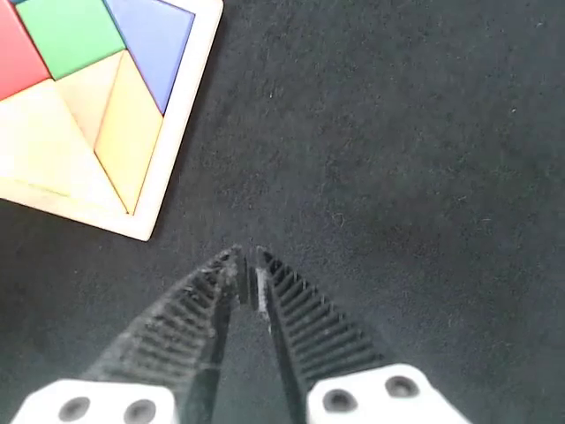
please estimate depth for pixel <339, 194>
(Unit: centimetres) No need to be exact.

~21 centimeters

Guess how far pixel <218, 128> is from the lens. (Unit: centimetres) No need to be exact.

~20 centimeters

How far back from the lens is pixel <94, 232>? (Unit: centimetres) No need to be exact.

~20 centimeters

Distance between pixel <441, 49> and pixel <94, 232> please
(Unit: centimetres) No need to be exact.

~20 centimeters

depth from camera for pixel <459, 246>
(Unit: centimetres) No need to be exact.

~22 centimeters

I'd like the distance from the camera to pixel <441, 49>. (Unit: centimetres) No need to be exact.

~21 centimeters

